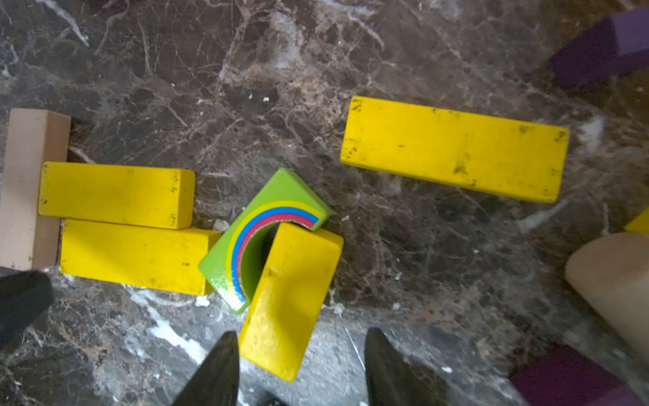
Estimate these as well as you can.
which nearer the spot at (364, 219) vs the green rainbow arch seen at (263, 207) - The green rainbow arch seen at (263, 207)
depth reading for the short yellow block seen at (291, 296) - 12 cm
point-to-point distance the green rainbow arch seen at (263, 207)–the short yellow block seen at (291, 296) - 4 cm
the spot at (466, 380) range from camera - 14 cm
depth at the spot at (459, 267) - 14 cm
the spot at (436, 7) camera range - 14 cm
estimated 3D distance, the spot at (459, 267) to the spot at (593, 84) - 10 cm
